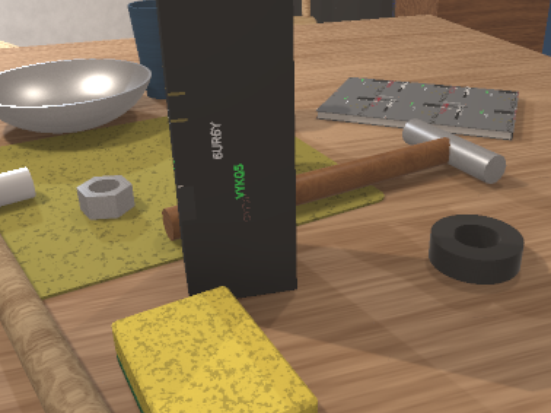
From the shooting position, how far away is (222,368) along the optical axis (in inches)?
12.04

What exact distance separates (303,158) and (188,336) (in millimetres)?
299

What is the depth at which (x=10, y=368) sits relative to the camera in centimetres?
35.0

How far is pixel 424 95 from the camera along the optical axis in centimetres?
73.5

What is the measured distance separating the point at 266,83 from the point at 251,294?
5.44 inches

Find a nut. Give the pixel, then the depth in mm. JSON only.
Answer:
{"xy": [108, 200], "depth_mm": 488}

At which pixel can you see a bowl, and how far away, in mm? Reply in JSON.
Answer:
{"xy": [61, 91], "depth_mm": 757}

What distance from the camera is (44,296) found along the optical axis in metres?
0.405

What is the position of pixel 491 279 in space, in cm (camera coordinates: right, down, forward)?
(14.3, 4.8, 40.4)

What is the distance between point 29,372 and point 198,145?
14.6 cm

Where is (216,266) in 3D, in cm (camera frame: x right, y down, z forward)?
(-3.6, 3.7, 38.1)

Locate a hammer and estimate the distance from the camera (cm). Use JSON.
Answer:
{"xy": [28, 326], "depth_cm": 33.8}

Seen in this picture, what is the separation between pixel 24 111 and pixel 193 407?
42.9 cm

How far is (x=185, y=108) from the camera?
331mm

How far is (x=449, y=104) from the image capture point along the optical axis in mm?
704

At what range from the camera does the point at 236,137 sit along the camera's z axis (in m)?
0.345

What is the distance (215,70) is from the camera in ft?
1.066
